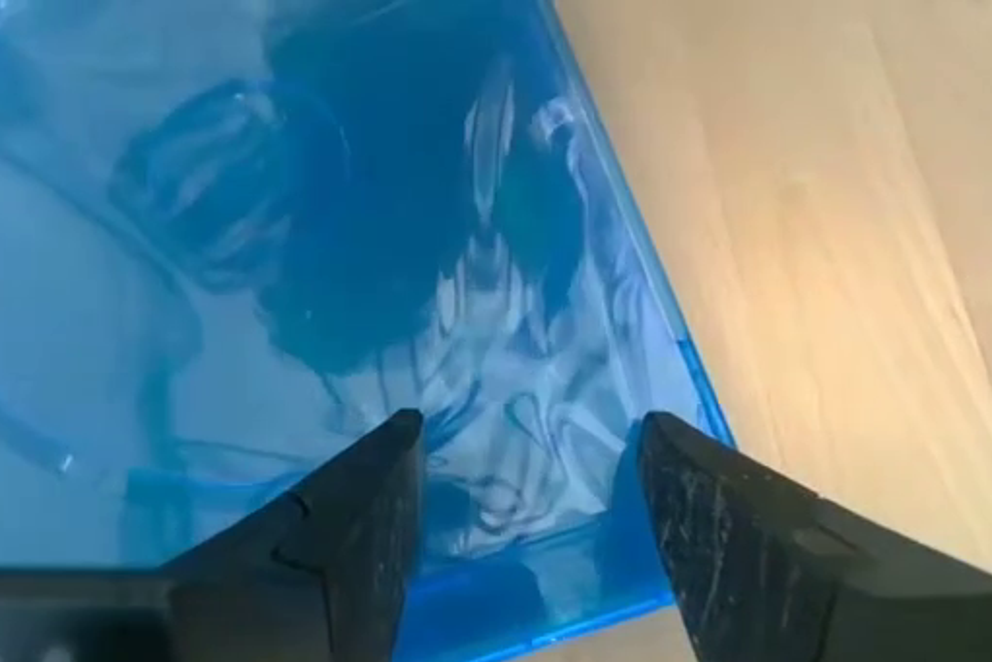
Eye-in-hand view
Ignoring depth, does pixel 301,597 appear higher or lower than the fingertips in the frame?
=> Lower
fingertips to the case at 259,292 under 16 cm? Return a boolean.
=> True
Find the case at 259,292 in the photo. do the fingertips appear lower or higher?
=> Lower
